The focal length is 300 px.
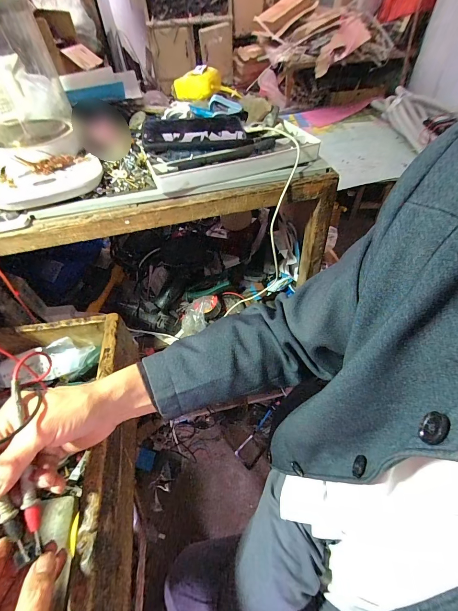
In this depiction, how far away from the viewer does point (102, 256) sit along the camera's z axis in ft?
2.624

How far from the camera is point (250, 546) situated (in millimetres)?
407

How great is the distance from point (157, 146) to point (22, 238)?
0.791 feet

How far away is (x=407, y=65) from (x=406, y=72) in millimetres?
63

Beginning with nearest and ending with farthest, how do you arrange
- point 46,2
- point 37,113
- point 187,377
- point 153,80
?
point 187,377 → point 37,113 → point 46,2 → point 153,80

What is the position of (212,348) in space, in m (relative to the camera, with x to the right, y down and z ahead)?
(-0.019, 0.052, 0.362)

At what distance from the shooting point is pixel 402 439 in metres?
0.252

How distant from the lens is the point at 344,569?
0.387 meters

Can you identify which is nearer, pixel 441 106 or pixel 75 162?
pixel 75 162

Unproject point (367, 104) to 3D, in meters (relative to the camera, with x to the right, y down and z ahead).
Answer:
(0.873, -1.265, 1.899)

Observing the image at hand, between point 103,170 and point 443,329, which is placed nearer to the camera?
point 443,329

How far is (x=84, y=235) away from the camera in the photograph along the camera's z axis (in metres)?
0.453

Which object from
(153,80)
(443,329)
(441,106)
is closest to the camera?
(443,329)

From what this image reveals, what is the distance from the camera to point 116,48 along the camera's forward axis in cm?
174.7

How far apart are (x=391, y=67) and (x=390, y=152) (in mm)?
971

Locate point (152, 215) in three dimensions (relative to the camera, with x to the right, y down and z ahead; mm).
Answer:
(-115, -136, 456)

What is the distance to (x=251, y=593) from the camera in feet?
1.205

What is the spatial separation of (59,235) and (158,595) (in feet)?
2.957

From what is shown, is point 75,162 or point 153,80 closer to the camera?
point 75,162

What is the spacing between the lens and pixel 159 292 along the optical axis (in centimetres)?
79.1

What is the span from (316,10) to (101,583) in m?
2.928

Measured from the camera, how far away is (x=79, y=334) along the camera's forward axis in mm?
451

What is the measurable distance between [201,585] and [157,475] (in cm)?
52.2
